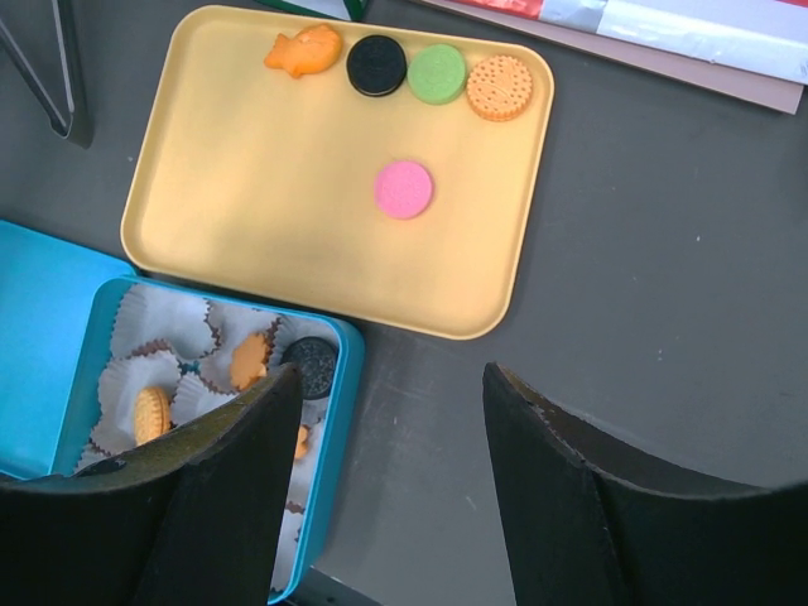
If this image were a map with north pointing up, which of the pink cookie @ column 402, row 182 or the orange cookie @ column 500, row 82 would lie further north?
The orange cookie
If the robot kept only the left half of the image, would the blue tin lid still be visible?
Yes
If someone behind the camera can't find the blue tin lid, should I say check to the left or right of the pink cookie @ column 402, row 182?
Left
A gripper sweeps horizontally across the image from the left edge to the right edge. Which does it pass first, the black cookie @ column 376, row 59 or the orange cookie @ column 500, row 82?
The black cookie
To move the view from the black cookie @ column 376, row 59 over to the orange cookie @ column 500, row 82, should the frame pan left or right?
Right
